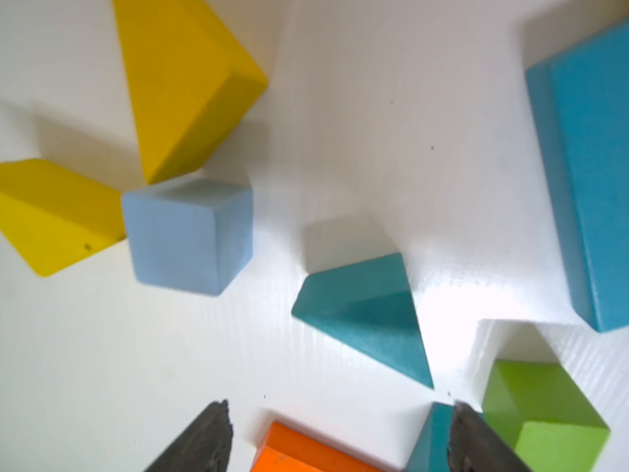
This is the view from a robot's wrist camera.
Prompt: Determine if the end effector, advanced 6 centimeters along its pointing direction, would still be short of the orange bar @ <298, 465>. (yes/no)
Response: No.

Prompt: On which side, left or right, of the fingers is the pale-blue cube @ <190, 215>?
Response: Left.

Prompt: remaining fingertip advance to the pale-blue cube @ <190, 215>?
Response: 2.1 centimeters.

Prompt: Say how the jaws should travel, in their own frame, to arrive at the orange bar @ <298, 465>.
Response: Left: 2.1 centimeters, then down: 7.4 centimeters, then forward: 2.7 centimeters.

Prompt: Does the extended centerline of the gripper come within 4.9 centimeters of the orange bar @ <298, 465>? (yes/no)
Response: No.

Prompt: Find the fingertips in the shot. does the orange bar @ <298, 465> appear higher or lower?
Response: Lower.

